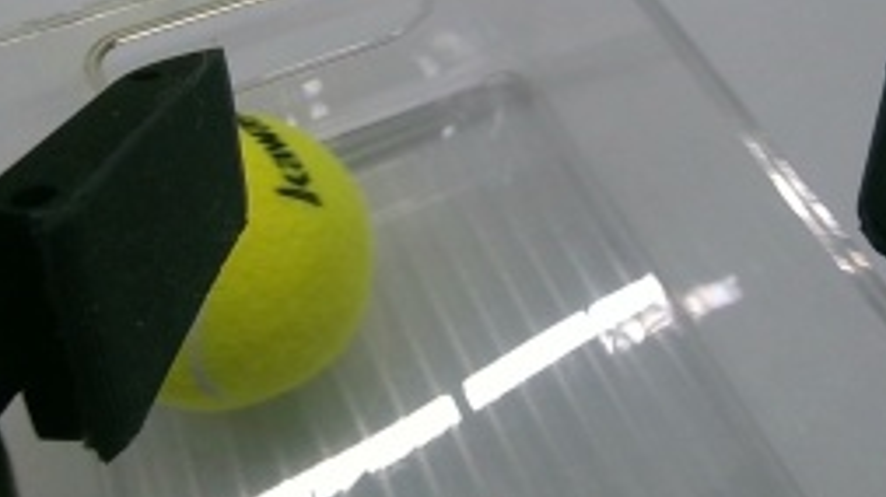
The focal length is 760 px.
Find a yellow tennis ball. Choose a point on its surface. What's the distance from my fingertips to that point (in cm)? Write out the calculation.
Where the fingertips would meet: at (537, 125), depth ≈ 10.8 cm
Yellow tennis ball: at (292, 253), depth ≈ 15.1 cm
Forward = object depth - fingertip depth = 15.1 - 10.8 = 4.3 cm
Right of the fingertips ≈ -4.7 cm
Down from the fingertips ≈ 2.4 cm
Straight-line distance = √(forward² + right² + down²) = √(4.3² + (-4.7)² + 2.4²) = 6.8 cm
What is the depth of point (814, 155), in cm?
24.5
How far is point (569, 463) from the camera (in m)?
0.187
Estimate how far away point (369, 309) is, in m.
0.203
